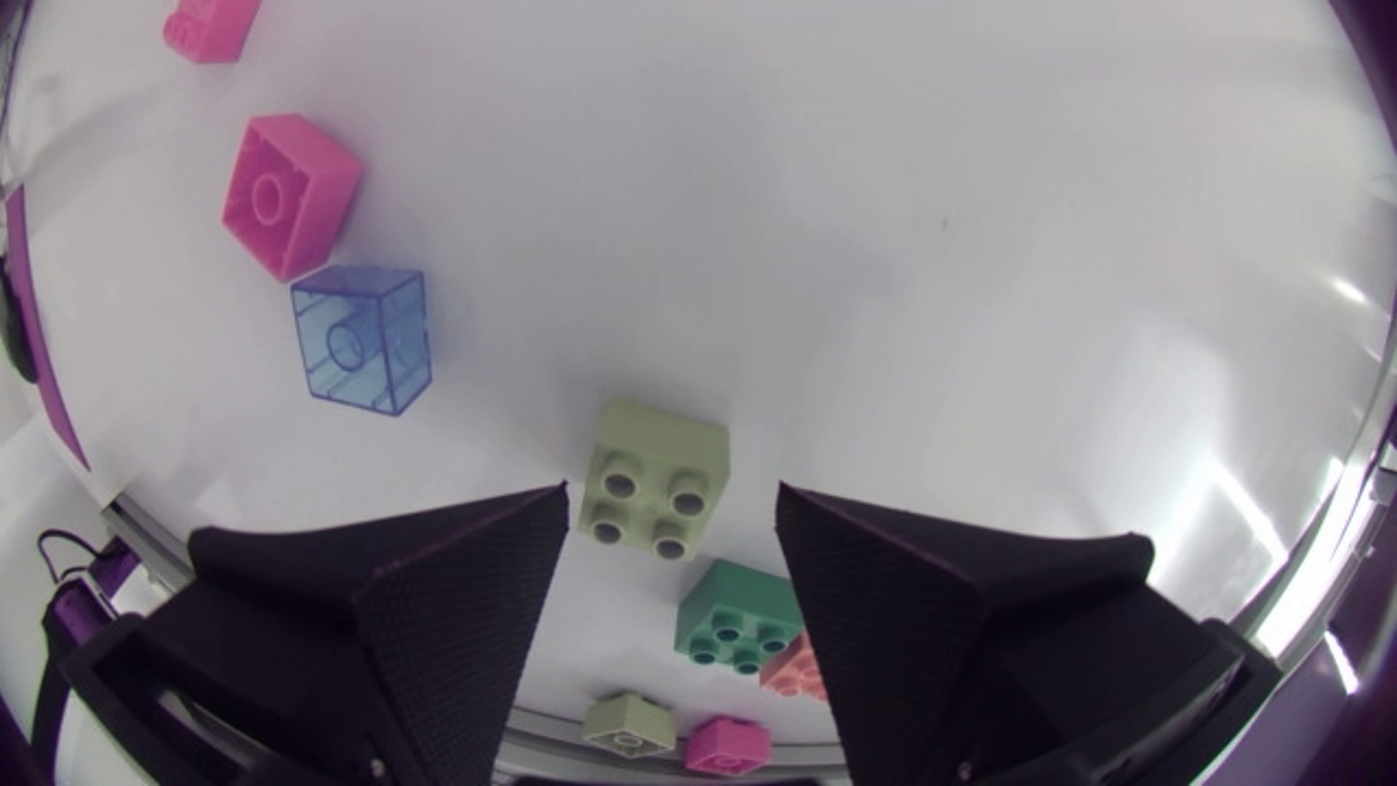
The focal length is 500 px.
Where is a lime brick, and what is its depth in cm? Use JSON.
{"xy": [653, 481], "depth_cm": 11.1}
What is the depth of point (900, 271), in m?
0.104
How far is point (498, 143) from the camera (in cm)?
9.8
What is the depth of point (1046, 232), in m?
0.095
